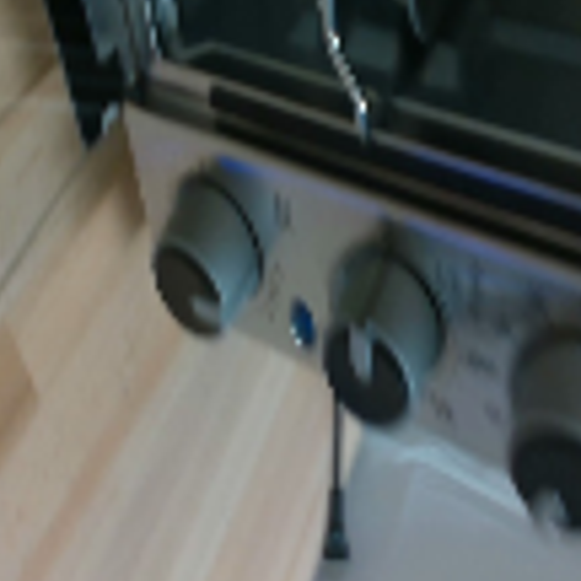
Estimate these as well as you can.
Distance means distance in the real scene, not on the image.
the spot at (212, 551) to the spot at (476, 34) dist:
0.296 m
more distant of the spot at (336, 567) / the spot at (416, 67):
the spot at (336, 567)
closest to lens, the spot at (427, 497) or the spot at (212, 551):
the spot at (212, 551)
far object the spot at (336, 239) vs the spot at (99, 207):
the spot at (99, 207)
